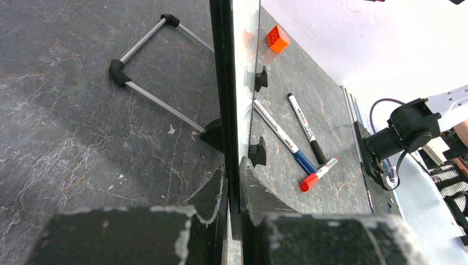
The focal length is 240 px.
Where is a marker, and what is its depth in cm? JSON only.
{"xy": [317, 151], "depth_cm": 38.3}
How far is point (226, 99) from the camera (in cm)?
8.1
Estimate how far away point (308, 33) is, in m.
0.727
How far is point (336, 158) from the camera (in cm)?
43.6
